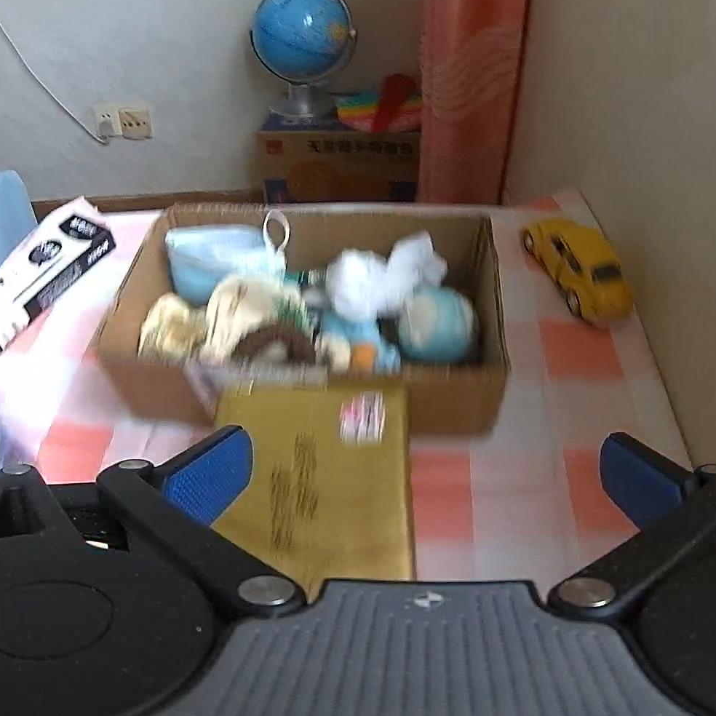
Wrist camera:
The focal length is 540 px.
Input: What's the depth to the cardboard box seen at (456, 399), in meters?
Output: 0.278 meters
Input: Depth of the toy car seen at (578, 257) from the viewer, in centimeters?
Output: 39.0 centimeters
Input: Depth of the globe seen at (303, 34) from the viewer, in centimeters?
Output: 90.8 centimeters
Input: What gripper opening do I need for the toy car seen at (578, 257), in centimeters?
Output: 5.1 centimeters
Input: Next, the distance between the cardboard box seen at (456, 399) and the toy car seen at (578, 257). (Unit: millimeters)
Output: 169 millimeters
